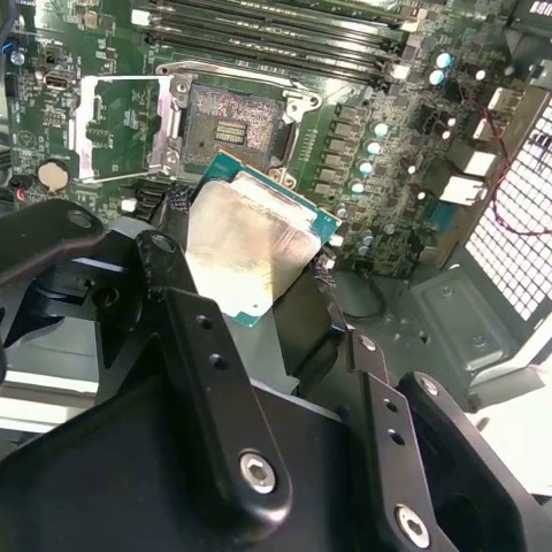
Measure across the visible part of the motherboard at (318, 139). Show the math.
Physical span ≈ 30.7 cm
Opposite edges: (12, 139), (495, 139)
Span in pixels = 495 - 12 = 483 px
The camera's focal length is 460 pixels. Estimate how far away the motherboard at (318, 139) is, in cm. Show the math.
Depth = focal length × physical span / span in pixels = 460 × 30.7 / 483 = 29.2 cm
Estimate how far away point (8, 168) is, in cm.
32.8
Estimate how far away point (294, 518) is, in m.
0.07
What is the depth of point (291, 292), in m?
0.15
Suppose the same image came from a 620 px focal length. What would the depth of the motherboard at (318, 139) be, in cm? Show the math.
Depth = focal length × physical span / span in pixels = 620 × 30.7 / 483 = 39.4 cm
